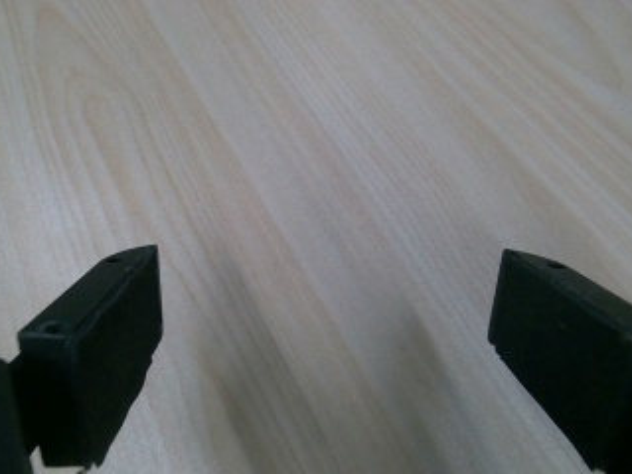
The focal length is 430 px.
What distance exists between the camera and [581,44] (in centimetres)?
16.6

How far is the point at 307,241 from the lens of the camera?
138 mm

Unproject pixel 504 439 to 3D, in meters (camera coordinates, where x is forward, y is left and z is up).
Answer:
(0.122, -0.052, -0.056)

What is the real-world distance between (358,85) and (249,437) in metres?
0.122

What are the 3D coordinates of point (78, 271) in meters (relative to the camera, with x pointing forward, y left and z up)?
(0.132, 0.077, -0.011)

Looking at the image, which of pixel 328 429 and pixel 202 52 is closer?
pixel 328 429

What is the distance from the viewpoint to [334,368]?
0.126 m

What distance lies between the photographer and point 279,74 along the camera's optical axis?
0.158m

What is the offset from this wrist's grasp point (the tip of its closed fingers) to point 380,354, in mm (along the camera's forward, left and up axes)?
(15, -18, -28)

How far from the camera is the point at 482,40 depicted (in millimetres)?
165

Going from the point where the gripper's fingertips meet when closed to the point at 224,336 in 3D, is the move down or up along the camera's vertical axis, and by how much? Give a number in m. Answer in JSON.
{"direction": "down", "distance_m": 0.024}

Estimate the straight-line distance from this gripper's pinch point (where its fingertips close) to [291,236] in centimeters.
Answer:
2.8

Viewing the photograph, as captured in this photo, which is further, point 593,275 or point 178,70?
point 178,70

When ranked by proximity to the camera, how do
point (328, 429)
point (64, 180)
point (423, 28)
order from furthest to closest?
1. point (423, 28)
2. point (64, 180)
3. point (328, 429)

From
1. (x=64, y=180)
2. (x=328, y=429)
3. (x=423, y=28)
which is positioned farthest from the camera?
(x=423, y=28)

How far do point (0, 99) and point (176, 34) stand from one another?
0.231 ft

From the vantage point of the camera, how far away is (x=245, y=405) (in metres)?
0.122

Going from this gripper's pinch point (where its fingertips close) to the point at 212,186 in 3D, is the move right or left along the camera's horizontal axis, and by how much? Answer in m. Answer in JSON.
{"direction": "left", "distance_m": 0.035}

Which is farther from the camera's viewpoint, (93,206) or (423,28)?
(423,28)

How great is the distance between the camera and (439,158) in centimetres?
14.9

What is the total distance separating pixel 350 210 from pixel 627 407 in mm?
90

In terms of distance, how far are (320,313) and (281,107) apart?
0.074 metres

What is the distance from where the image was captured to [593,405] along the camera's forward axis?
0.071 metres

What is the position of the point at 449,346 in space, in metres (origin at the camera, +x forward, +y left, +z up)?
(0.129, -0.039, -0.032)

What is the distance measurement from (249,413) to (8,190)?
0.366 feet

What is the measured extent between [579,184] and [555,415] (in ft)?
0.309

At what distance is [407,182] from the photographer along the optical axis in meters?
0.146
